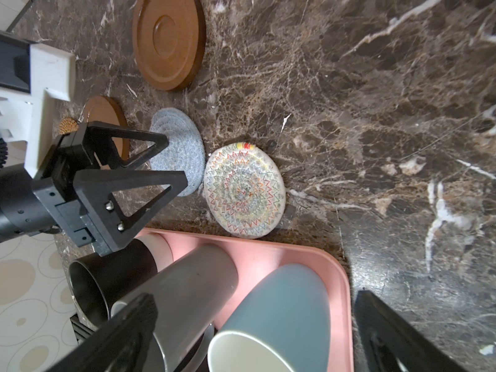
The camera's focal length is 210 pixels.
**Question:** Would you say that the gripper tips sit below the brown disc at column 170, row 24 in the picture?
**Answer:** Yes

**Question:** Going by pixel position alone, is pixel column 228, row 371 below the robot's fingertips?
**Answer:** Yes

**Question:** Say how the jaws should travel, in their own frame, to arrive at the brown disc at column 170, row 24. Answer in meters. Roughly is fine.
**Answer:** Left: 0.09 m, up: 0.13 m and forward: 0.23 m

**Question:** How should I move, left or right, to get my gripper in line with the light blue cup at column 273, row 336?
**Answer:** Right

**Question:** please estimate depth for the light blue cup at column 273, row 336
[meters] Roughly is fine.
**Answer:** 0.13 m

